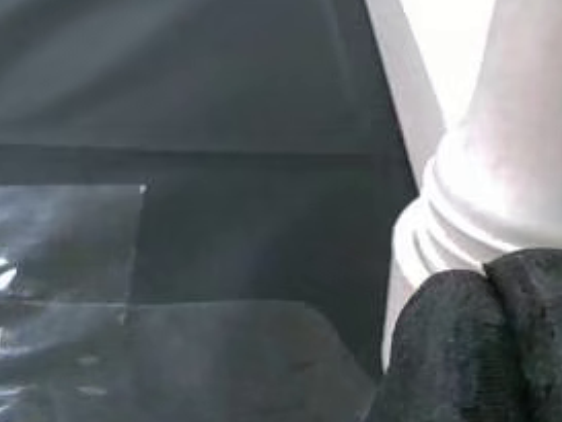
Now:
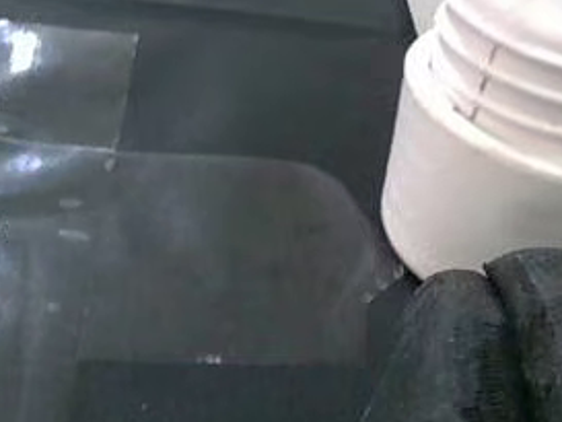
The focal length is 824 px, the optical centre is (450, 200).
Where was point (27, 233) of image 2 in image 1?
[52, 393]
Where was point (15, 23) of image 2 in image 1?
[36, 185]
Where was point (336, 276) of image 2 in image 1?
[323, 412]
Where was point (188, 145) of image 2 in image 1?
[191, 292]
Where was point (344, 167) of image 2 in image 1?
[334, 303]
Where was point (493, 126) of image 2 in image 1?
hidden
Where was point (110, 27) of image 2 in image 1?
[120, 180]
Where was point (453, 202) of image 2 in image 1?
hidden
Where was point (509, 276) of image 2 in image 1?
on the gripper
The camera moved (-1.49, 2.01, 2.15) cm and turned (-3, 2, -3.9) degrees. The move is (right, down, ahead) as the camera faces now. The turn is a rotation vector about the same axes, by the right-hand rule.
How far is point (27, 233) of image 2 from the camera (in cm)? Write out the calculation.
Match in image 1: (52, 393)
Lens distortion: small
Without the rotation = (52, 393) rotated by (3, -2, 3.9) degrees = (9, 322)
Parallax in y = 322 - 233 = 89 px
Pixels from centre = 322 - 200 = 122 px
Depth = (focal length * move down - pixels from centre * move ahead) / parallax = (824 * 2.01 - 122 * 2.15) / 89 = (1656.24 - 262.3) / 89 = 1393.94 / 89 = 15.7 cm
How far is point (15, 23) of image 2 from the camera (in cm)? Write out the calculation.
Match in image 1: (36, 185)
Lens distortion: too large to triangulate
Estimated depth: about 20.7 cm
